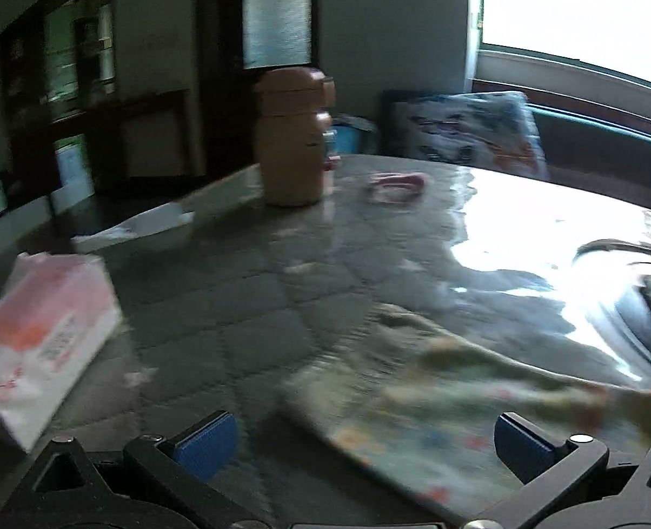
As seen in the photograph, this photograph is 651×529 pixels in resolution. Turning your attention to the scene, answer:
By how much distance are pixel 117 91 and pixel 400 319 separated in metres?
3.280

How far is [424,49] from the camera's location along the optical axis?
5.940ft

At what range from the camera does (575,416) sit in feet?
0.535

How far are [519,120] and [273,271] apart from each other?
1.611m

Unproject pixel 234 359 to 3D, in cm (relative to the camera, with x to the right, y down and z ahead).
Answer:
(-5.4, 5.5, 23.0)

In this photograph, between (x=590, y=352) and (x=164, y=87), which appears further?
(x=164, y=87)

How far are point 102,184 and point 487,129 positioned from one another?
3.026m

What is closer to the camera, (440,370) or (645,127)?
(440,370)

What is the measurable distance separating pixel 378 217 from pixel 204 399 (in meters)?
0.273

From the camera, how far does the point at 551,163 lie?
1.626 meters

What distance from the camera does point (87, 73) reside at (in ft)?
9.004

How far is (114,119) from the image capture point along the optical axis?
2.710 m

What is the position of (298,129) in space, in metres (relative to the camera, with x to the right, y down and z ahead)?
(-0.031, -0.146, 0.416)

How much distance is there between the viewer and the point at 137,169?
284.6cm

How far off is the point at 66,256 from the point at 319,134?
28.5 cm

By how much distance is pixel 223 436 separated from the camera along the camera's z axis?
0.398ft

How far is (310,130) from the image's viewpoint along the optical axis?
0.417 meters

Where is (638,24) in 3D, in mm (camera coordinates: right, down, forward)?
(1988, -1741, 1701)

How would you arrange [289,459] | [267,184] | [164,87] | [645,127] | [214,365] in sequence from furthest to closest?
[164,87], [645,127], [267,184], [214,365], [289,459]

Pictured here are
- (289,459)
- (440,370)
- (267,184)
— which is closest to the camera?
(289,459)

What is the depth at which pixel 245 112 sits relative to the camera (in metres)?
2.667

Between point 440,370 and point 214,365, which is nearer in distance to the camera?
point 440,370

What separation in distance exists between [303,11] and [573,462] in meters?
2.800
